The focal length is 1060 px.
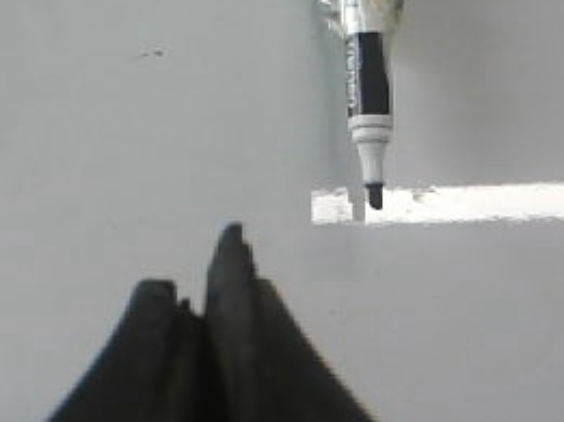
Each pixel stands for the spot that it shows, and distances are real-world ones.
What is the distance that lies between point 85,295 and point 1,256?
1.27 inches

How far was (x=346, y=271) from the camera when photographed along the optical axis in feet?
1.199

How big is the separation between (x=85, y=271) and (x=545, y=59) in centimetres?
17.6

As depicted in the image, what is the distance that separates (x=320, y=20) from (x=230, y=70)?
0.037 meters

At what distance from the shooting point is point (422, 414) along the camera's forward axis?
1.188ft

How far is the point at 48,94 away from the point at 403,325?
0.146 m

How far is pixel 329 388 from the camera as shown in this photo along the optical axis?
100mm

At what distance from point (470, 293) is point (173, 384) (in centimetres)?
27.4

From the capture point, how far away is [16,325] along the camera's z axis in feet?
1.185

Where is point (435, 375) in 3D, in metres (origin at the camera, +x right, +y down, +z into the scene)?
(0.050, 0.054, 0.363)

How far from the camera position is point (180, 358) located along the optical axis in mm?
110

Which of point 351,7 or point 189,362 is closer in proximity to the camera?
point 189,362

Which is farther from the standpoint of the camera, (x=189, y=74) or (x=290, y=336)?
(x=189, y=74)

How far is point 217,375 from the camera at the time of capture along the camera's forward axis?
11.5 centimetres

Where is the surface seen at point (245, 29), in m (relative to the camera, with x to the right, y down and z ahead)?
(-0.013, -0.064, 0.372)

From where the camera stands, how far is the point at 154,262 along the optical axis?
0.364 metres

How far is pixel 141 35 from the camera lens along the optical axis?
0.371m

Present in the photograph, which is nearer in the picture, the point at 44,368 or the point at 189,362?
the point at 189,362

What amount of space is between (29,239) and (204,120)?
73mm

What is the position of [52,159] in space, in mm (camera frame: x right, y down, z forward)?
(-80, -18, 366)

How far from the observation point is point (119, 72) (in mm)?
370
